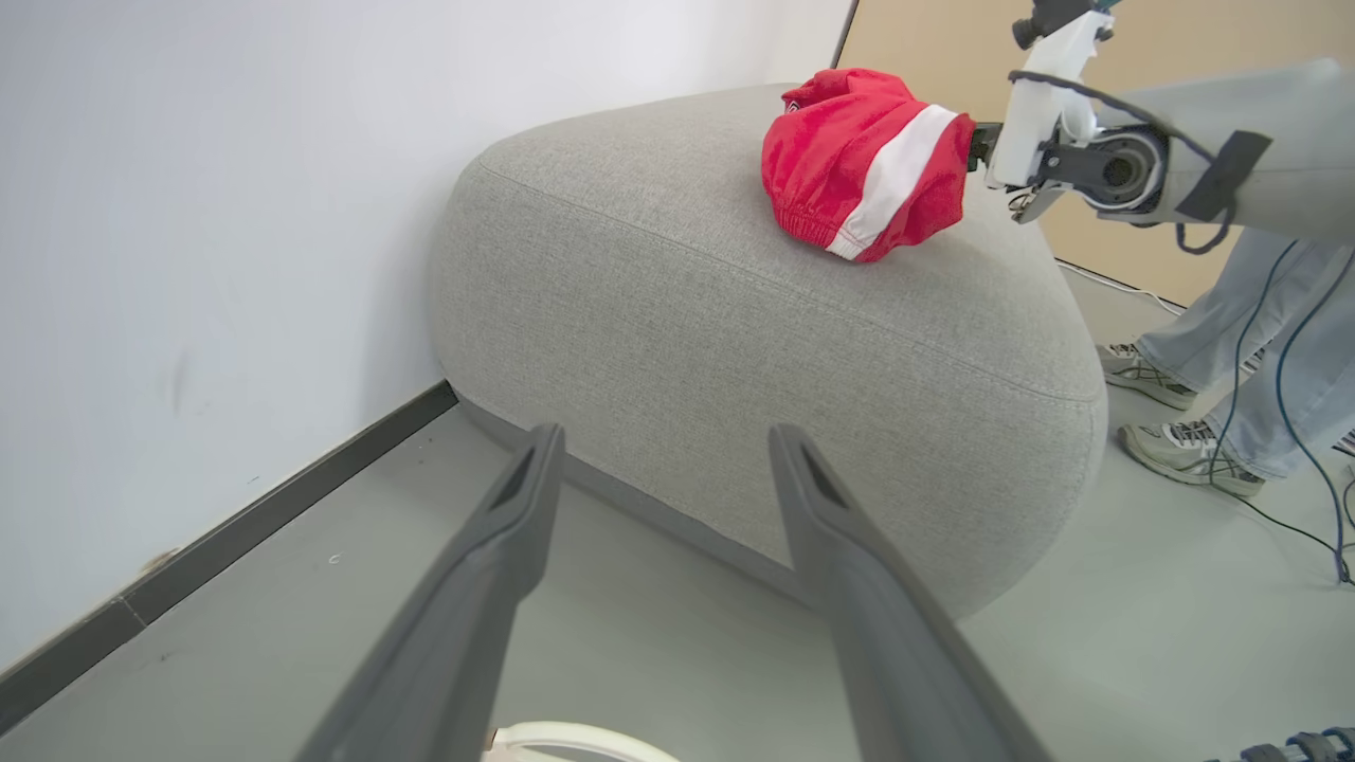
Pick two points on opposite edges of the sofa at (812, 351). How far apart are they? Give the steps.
Actual size ≈ 51.6 cm
Opposite edges: (462, 173), (1087, 491)
Size in pixels = √((1087 − 462)² + (491 − 173)²) = 701 px
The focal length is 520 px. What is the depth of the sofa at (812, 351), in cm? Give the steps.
Distance = focal length × actual size / size in pixels = 520 × 51.6 / 701 = 38.3 cm
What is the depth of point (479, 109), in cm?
46.8
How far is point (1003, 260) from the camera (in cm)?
40.0
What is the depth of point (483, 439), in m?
0.595
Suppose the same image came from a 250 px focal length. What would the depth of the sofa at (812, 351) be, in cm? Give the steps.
Distance = focal length × actual size / size in pixels = 250 × 51.6 / 701 = 18.4 cm
